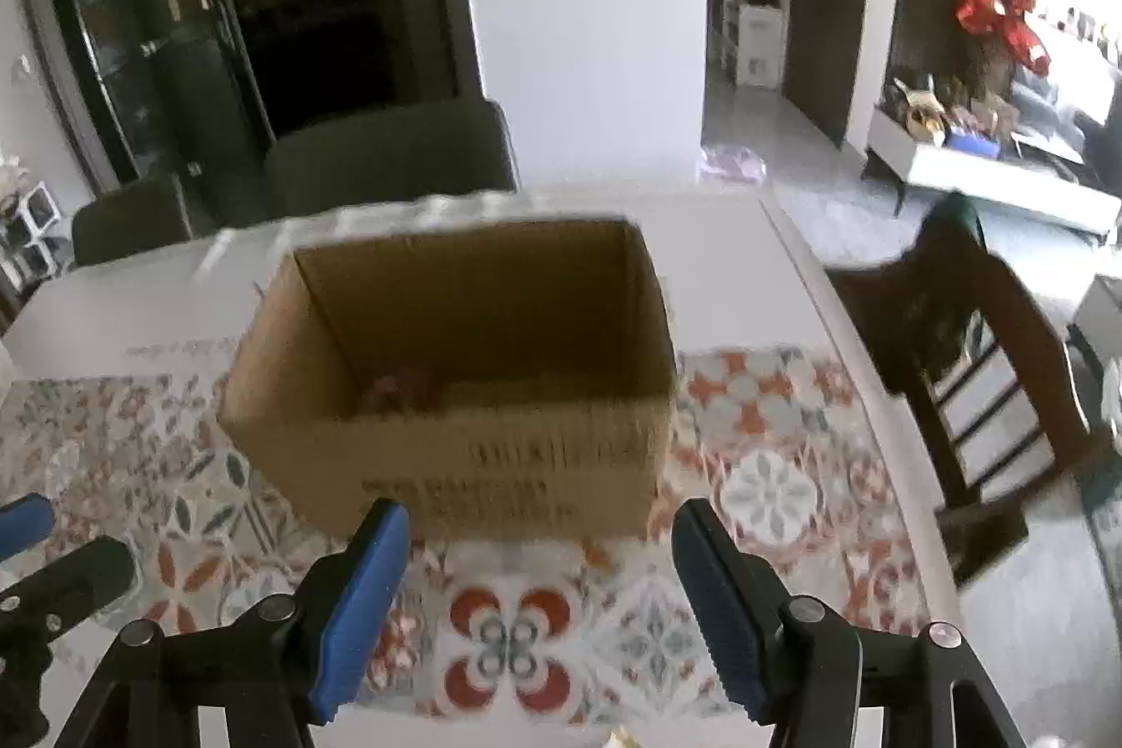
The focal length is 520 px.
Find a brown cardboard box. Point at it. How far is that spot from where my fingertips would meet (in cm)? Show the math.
Where the fingertips would meet: pixel (545, 509), depth ≈ 12.9 cm
Brown cardboard box: pixel (535, 330), depth ≈ 36.9 cm
Forward = object depth - fingertip depth = 36.9 - 12.9 = 24.0 cm
Right of the fingertips ≈ -0.5 cm
Down from the fingertips ≈ -6.3 cm
Distance = √(forward² + right² + down²) = √(24.0² + (-0.5)² + (-6.3)²) = 24.8 cm
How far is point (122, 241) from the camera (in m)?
0.686
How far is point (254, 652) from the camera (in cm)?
6.3
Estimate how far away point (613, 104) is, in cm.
123.6
